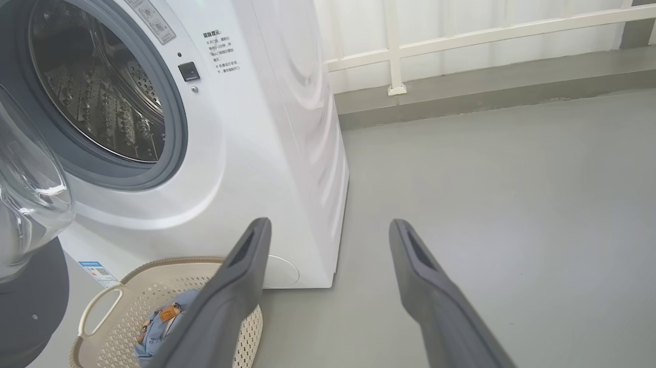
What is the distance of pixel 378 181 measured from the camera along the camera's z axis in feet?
3.005

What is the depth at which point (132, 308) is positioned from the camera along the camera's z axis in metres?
0.579

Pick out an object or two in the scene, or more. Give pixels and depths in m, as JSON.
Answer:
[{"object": "washing machine", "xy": [261, 143], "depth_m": 0.419}, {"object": "floor", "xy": [542, 203], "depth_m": 0.697}]

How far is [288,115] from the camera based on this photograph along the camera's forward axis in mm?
456

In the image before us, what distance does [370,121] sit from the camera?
1.230 metres

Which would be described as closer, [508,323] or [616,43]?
[508,323]

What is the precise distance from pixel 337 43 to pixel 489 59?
624mm

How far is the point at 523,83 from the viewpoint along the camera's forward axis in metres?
1.086

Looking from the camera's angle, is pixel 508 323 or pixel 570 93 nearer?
pixel 508 323

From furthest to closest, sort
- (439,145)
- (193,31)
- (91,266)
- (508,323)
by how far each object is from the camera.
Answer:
(439,145)
(91,266)
(508,323)
(193,31)

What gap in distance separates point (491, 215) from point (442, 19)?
2.688 feet

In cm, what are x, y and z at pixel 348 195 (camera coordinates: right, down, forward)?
(5.9, 3.6, 88.9)

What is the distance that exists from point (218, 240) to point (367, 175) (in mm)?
538

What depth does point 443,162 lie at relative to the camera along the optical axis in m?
0.921

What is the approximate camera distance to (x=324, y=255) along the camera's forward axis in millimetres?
570

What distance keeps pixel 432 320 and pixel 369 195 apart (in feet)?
2.632

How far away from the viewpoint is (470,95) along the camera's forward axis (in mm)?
1118

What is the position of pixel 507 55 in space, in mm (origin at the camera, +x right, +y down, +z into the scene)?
(721, -517, 1240)
